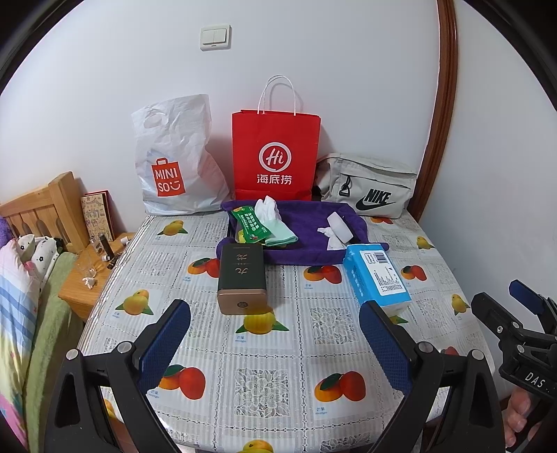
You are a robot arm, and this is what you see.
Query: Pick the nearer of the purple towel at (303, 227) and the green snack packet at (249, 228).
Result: The green snack packet.
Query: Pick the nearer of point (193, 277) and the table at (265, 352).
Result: The table at (265, 352).
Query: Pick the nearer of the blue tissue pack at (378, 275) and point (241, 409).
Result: Point (241, 409).
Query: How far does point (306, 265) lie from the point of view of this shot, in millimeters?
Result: 455 mm.
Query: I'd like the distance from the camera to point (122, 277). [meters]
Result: 0.386 m.
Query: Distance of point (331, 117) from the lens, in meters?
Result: 0.581 m.
